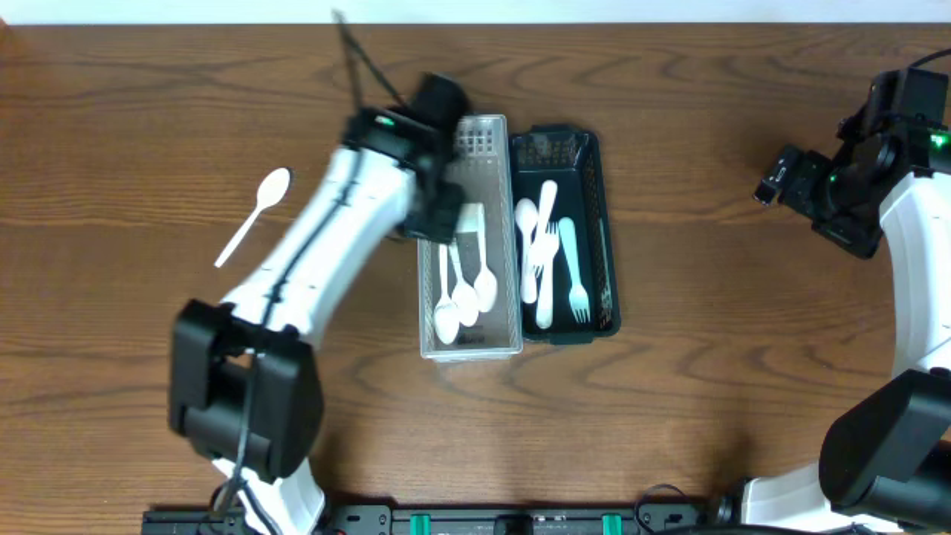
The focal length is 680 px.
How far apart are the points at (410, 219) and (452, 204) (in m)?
0.06
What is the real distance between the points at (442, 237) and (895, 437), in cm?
45.5
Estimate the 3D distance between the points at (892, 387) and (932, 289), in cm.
8.2
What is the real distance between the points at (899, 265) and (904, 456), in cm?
15.5
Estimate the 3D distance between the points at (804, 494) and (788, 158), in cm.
35.4
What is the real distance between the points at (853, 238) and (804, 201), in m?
0.06
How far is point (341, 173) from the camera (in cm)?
53.3
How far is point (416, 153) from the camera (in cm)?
57.2
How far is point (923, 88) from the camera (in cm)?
59.0
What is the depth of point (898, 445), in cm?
43.0
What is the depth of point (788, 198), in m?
0.71
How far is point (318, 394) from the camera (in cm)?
49.6
